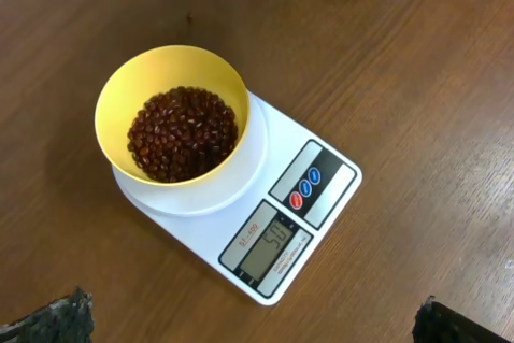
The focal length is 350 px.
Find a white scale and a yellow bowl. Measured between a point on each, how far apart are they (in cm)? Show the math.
White scale: pixel (252, 218), depth ~ 30.8 cm
Yellow bowl: pixel (173, 66), depth ~ 29.8 cm
Offset across the image ~ 14.7 cm
Depth offset = 30.8 - 29.8 = 1.0 cm
Distance = sqrt(offset across the image**2 + depth offset**2) = sqrt(14.7**2 + 1.0**2) = 14.7 cm
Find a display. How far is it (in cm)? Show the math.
Pixel: (275, 237)
Edge pixels: (248, 274), (284, 226)
Apparent size = sqrt((284 - 248)**2 + (274 - 226)**2) = 60 px
Physical size ~ 5.2 cm
Distance = focal length * physical size / apparent size = 350 * 5.2 / 60 = 30.3 cm
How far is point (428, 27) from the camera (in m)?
0.391
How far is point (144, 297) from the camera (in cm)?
31.1
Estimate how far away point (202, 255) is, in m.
0.299
